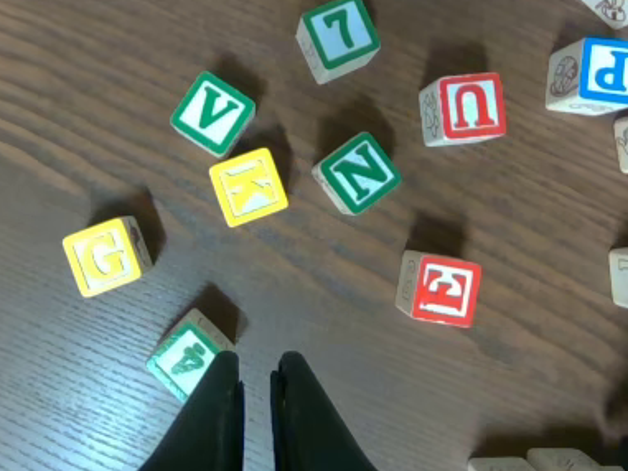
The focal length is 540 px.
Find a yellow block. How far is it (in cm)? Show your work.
Pixel: (246, 183)
Edges: (237, 156), (259, 218)
Apparent size = sqrt((259 - 237)^2 + (218 - 156)^2) = 66 px
Physical size ≈ 3.1 cm
Depth = focal length * physical size / apparent size = 540 * 3.1 / 66 = 25.4 cm
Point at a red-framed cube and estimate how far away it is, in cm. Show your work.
Pixel: (437, 293)
Edges: (432, 322), (443, 257)
Apparent size = sqrt((443 - 432)^2 + (322 - 257)^2) = 66 px
Physical size ≈ 3.1 cm
Depth = focal length * physical size / apparent size = 540 * 3.1 / 66 = 25.4 cm
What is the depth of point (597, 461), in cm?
27.8
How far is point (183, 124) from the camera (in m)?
0.251
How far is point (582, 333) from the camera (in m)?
0.279
